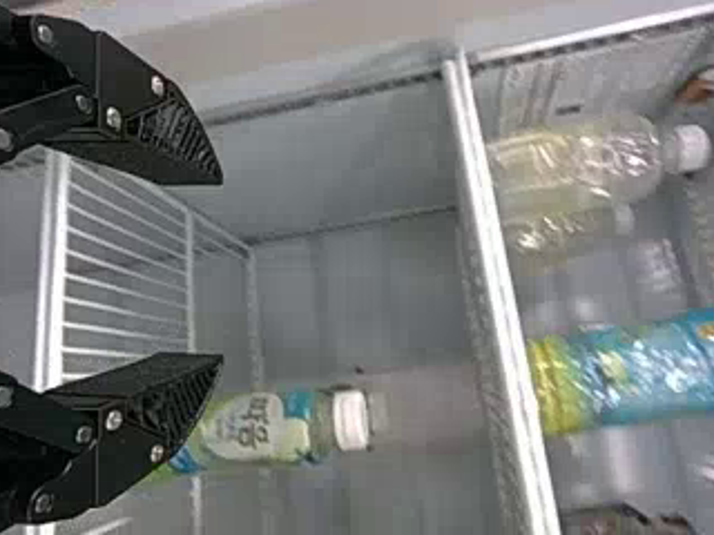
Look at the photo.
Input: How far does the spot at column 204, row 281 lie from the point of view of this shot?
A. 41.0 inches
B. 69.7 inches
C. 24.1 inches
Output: C
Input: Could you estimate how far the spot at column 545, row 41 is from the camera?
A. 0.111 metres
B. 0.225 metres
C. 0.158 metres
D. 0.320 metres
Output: D
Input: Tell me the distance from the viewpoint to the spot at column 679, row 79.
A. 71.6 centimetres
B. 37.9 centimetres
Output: B
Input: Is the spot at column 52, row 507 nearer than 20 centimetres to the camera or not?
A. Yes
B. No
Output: A
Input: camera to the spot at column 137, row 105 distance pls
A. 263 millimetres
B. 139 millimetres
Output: B
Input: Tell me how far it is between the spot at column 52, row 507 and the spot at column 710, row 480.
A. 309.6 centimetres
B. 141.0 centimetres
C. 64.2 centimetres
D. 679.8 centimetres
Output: C
